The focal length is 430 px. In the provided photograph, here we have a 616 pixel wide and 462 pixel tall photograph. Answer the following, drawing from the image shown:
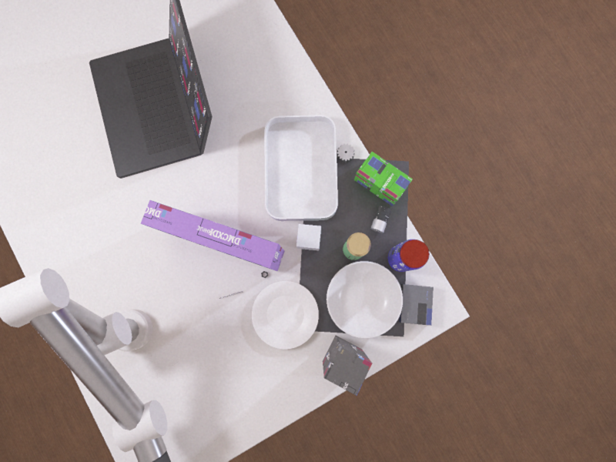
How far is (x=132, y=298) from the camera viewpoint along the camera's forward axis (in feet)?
3.509

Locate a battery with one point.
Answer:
(381,219)

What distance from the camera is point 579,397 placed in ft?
5.323

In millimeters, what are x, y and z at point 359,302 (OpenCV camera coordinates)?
(128, 175, 1054)

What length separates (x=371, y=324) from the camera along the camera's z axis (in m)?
1.036

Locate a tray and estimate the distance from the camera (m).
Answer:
(300,168), 1.101 m

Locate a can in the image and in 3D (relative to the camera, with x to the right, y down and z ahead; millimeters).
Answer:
(356,246), at (108, 33, 942)

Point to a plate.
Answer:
[285, 315]

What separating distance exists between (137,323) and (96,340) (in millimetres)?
163

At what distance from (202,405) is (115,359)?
0.240 meters

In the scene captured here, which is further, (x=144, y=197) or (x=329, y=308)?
(x=144, y=197)

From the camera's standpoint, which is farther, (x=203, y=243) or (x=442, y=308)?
(x=442, y=308)

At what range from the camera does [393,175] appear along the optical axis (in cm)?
102.0

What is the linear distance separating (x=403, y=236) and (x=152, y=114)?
0.721 meters

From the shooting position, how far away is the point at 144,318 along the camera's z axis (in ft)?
3.382

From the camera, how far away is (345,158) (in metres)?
1.086

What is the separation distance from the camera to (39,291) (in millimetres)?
706

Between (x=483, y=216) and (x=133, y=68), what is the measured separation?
53.44 inches

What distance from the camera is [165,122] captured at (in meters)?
1.113

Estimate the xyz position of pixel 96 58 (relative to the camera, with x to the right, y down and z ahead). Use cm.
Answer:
(-56.3, -45.8, 114.0)

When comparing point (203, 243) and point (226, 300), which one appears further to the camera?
point (226, 300)
